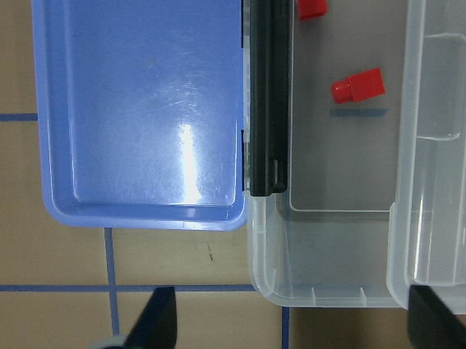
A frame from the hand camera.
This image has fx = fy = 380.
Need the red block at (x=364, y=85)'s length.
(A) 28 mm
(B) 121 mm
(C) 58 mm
C
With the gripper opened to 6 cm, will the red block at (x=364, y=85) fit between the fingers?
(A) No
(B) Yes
B
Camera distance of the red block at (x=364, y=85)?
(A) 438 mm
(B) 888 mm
A
